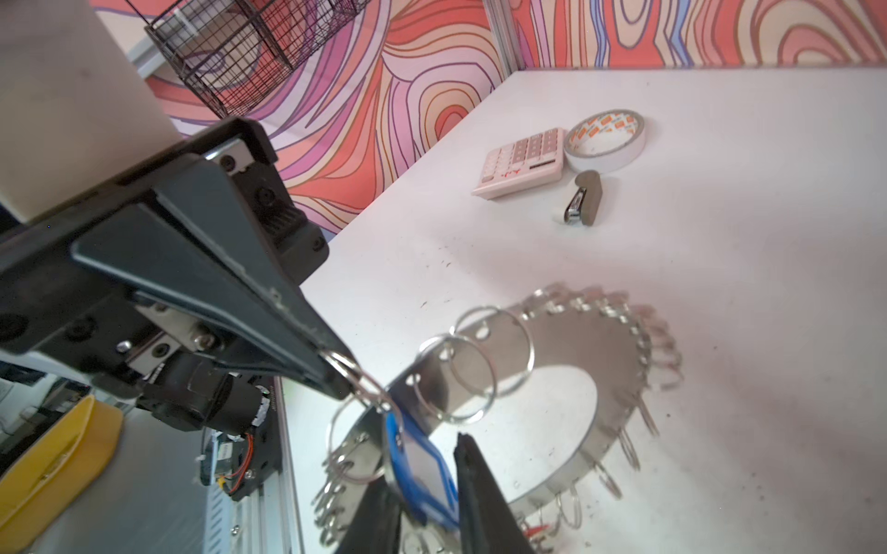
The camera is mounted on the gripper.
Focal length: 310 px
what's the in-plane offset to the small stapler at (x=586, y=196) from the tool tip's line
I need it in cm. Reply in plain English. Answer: The in-plane displacement between the gripper axis and the small stapler at (x=586, y=196) amounts to 18.4cm right and 0.5cm up.
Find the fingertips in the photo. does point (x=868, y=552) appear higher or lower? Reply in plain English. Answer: In the photo, point (x=868, y=552) appears lower than the fingertips.
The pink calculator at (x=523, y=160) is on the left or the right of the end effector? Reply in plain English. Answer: Relative to the end effector, the pink calculator at (x=523, y=160) falls on the right.
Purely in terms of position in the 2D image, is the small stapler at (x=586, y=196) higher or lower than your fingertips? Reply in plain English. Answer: In the 2D image, the small stapler at (x=586, y=196) appears higher than the fingertips.
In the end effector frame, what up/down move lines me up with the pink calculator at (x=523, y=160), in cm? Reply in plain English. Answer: To line the gripper up with the pink calculator at (x=523, y=160) in its own frame, it must move 2.6cm up.
